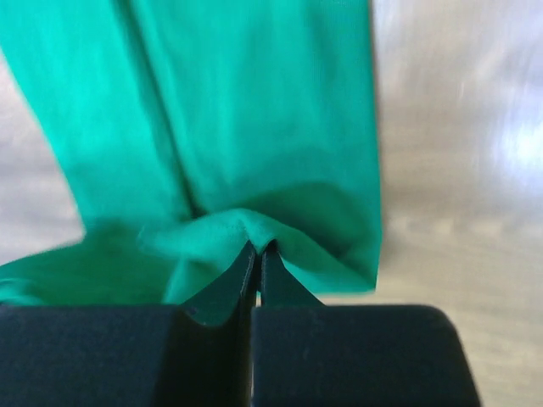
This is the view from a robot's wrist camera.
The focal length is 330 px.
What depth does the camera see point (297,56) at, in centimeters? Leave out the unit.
15.1
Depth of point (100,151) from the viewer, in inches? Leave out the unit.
9.0
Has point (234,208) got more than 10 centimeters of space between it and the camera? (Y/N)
Y.
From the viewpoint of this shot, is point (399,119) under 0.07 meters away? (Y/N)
N.
